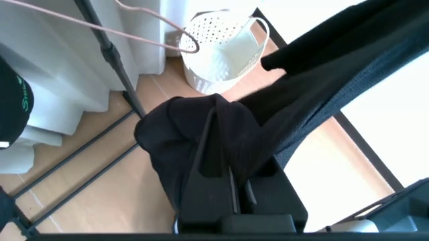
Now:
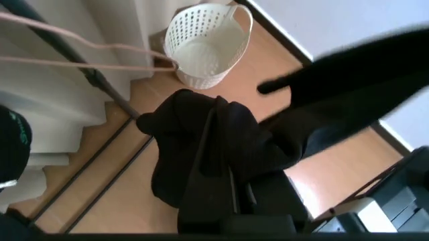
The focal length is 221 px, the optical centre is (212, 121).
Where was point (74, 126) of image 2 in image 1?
[74, 107]
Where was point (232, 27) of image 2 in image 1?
[247, 38]
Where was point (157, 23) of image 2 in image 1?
[176, 21]
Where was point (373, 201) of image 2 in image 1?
[373, 224]
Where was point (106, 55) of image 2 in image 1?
[122, 42]
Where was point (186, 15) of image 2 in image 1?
[205, 19]
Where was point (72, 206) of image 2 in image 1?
[55, 190]
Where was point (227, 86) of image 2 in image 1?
[233, 96]
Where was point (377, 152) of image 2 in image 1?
[372, 186]
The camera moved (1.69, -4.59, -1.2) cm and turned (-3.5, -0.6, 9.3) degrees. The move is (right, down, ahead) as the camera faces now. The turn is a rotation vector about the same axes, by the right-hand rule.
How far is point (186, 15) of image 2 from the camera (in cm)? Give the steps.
Same point in image 1: (205, 19)
Lens distortion: small
With the camera's turn undone = (205, 19) rotated by (3.5, 0.6, -9.3) degrees = (189, 5)
Shift in y = 5 - 15 = -10 px
Pixels from centre = 5 - 121 = -116 px
Depth = (focal length · move down - pixels from centre · move ahead) / shift = (221 · (-4.59) - (-116) · (-1.2)) / (-10) = (-1014.39 - 139.2) / (-10) = -1153.59 / (-10) = 115.4 cm
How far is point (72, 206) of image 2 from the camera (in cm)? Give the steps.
Same point in image 1: (55, 190)
Lens distortion: small
With the camera's turn undone = (55, 190) rotated by (3.5, 0.6, -9.3) degrees = (73, 199)
Shift in y = 199 - 206 = -7 px, too small to triangulate
Depth ≈ 116.3 cm
